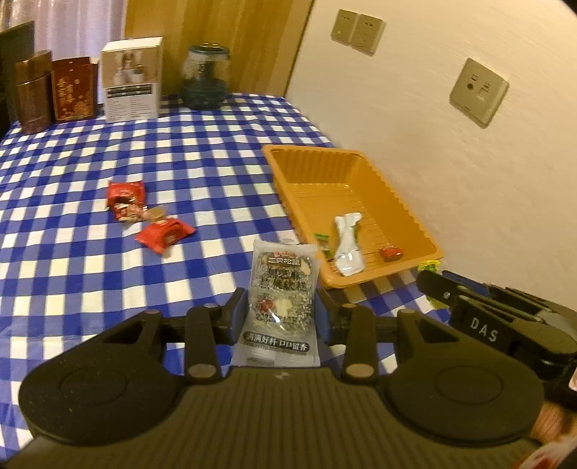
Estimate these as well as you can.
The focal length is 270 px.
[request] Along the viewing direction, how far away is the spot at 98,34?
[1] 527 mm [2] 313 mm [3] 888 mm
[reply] [3]
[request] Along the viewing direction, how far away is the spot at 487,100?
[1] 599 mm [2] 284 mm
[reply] [2]
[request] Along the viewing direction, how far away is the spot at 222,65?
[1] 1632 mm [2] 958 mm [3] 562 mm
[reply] [3]
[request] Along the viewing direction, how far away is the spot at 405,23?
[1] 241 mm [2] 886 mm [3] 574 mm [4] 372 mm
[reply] [4]
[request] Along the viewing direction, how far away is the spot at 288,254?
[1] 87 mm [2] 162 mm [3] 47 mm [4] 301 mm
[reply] [2]
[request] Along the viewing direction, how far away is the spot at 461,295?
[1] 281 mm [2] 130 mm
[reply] [2]
